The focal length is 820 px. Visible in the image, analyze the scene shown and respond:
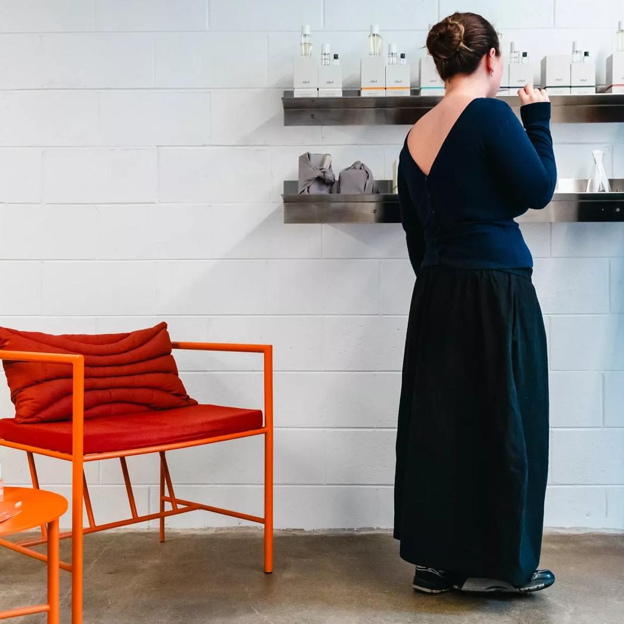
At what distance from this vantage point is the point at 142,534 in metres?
3.00

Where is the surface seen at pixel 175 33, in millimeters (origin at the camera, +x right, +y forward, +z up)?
(-507, 3049, 1037)

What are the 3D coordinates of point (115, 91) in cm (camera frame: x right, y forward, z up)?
(-73, 305, 82)

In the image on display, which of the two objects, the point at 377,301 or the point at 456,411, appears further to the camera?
the point at 377,301

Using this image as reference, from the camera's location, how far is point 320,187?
287cm

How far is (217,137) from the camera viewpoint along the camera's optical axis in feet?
10.0

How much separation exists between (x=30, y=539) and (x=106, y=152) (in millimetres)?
1429

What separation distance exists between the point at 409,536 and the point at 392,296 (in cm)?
102

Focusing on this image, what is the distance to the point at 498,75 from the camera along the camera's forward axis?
7.62 feet

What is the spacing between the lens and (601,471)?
3.09 metres

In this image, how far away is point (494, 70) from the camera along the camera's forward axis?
230 cm

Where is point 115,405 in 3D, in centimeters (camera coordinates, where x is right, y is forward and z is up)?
(-61, 257, -29)

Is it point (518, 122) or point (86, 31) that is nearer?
point (518, 122)

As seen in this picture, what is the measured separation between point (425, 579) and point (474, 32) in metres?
1.54

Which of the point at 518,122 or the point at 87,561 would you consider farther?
the point at 87,561

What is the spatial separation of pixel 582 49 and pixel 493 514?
1.70 meters

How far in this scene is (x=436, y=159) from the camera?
2.26 metres

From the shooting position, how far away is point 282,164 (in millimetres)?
3066

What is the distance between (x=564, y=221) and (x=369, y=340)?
826mm

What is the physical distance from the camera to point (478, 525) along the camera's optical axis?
2.26 metres

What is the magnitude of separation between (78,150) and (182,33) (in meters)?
0.58
